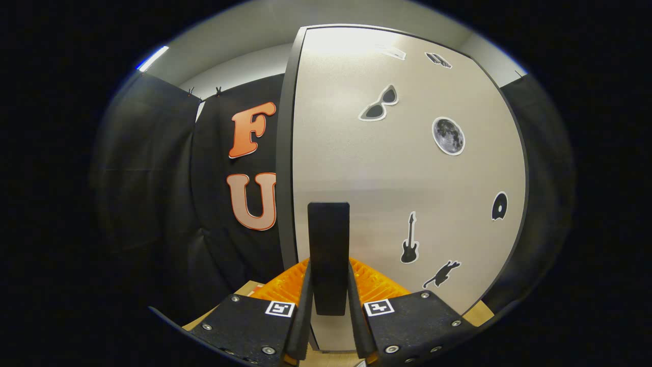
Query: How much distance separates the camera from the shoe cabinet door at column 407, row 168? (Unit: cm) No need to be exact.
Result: Maybe 14cm.
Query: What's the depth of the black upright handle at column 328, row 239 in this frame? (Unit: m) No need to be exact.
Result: Roughly 0.12m.
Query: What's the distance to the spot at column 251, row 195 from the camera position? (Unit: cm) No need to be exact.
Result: Looks like 69cm.
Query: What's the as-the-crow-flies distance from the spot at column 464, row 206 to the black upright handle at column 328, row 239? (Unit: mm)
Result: Roughly 149mm.
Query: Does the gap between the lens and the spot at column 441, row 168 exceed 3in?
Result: Yes.
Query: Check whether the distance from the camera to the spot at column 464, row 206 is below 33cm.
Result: Yes.
